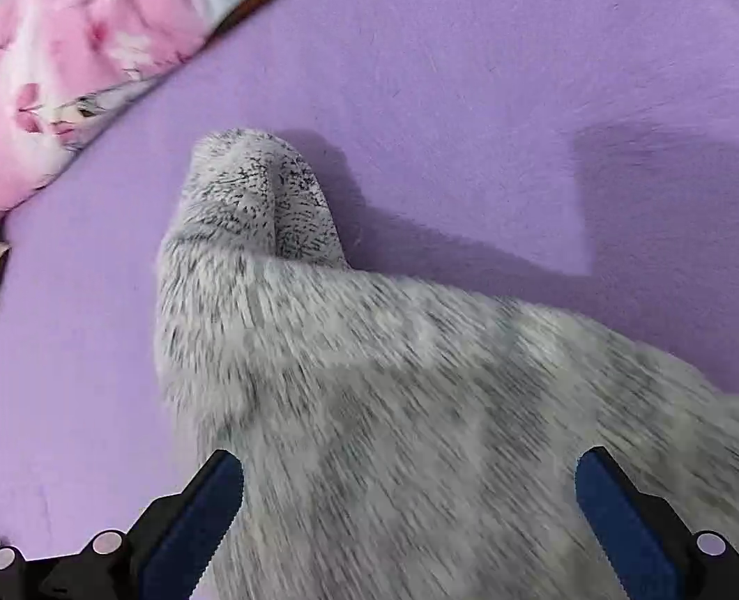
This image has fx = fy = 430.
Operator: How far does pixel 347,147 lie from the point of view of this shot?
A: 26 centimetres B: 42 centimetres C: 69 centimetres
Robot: A: 26 centimetres
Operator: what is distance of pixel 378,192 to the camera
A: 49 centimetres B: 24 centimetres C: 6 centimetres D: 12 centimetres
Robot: B: 24 centimetres
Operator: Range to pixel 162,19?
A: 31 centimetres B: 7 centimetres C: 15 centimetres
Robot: A: 31 centimetres
